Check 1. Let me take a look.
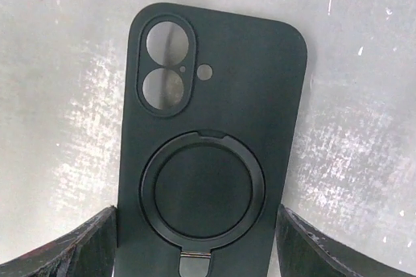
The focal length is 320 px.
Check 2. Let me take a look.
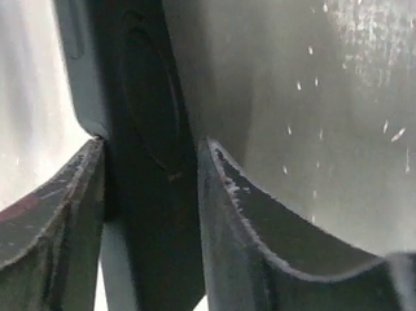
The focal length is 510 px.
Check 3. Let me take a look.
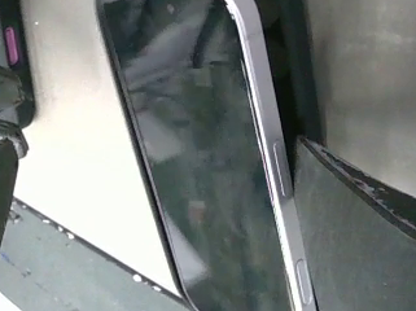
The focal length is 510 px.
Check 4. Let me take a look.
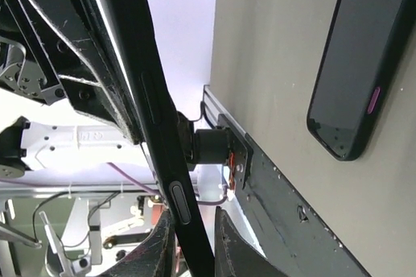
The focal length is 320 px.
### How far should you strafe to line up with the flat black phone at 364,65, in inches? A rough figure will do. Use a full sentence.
Taken left-right from the claw, the flat black phone at 364,65 is located 4 in right.

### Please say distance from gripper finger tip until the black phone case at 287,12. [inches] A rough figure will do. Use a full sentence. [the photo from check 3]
The distance from the fingertips to the black phone case at 287,12 is 2 in.

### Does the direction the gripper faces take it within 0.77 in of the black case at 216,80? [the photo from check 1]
No

